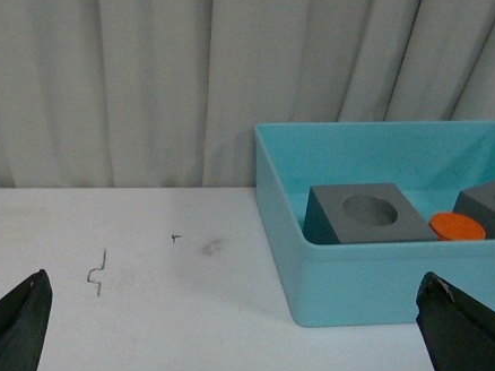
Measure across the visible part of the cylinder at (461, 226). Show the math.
Actual size ~ 4.7 cm
Edges: (430, 226), (480, 226)
Apparent size = 480 - 430 = 50 px
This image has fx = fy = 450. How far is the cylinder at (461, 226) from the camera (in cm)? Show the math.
Distance from the camera = focal length * actual size / apparent size = 450 * 4.7 / 50 = 42.3 cm
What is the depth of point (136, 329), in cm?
41.6
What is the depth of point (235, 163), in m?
0.596
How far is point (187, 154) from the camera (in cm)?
59.2
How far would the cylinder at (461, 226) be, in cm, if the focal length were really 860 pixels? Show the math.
Distance from the camera = focal length * actual size / apparent size = 860 * 4.7 / 50 = 80.8 cm
